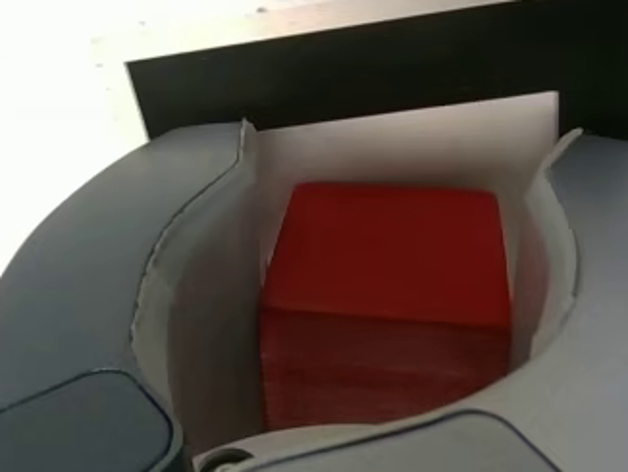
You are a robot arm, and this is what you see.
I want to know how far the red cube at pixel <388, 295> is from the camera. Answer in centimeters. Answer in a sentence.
The red cube at pixel <388, 295> lies at roughly 12.3 cm from the camera.
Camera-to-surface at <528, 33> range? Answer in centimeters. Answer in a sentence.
From the lens, the surface at <528, 33> is about 13.6 cm away.
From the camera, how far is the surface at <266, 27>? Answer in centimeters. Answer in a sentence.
The camera is separated from the surface at <266, 27> by 13.7 cm.
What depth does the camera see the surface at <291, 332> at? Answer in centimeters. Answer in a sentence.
Seen from the camera, the surface at <291, 332> lies at a depth of 12.3 cm.
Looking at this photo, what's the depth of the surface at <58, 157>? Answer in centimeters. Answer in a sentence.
The surface at <58, 157> lies at roughly 15.5 cm from the camera.
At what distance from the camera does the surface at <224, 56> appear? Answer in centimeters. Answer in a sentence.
The photo places the surface at <224, 56> at a depth of 14.1 cm.
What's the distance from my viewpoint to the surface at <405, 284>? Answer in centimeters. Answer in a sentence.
In this image, the depth of the surface at <405, 284> is roughly 12.5 cm.
